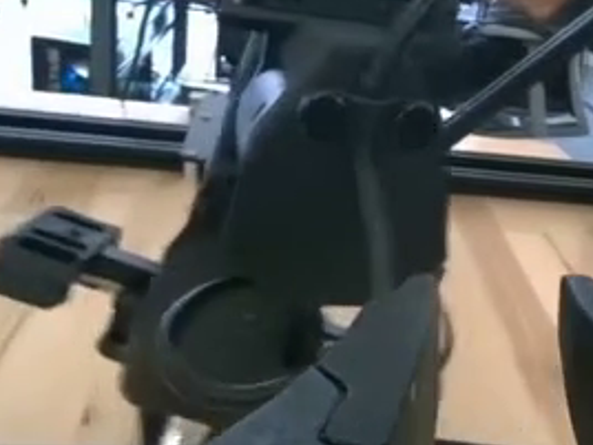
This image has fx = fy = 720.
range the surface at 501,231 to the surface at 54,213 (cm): 39
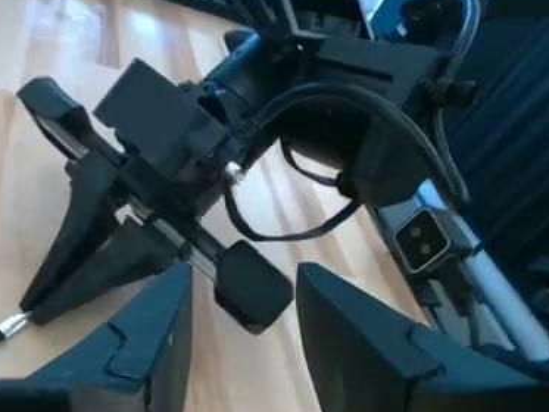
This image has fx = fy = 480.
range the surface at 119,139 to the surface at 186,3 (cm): 47
